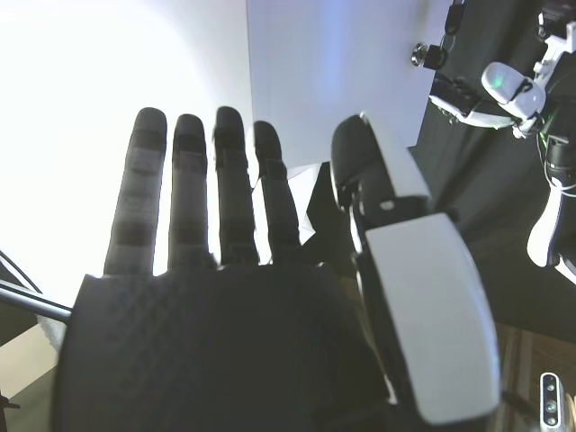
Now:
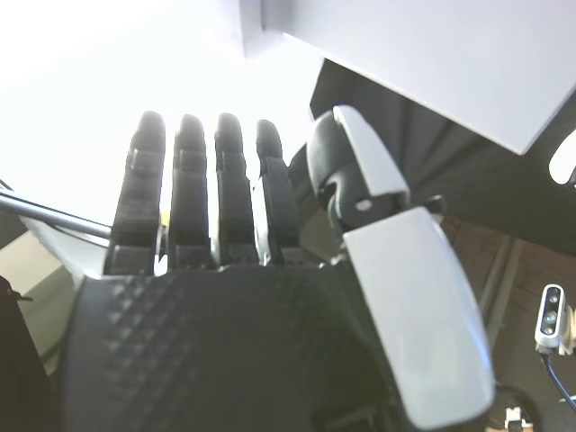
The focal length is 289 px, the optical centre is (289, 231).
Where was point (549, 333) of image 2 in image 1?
[552, 423]
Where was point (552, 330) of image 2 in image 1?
[554, 420]
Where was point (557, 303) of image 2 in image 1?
[555, 391]
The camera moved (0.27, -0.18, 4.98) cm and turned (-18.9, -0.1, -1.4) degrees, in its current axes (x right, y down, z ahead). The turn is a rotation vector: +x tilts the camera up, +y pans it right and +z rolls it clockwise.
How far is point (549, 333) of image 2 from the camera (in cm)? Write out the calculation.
Same point in image 1: (552, 423)
Lens distortion: too large to triangulate
Depth by eye: about 32.5 cm
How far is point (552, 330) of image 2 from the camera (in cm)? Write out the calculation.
Same point in image 1: (554, 420)
Lens distortion: too large to triangulate
Depth by eye: about 32.6 cm
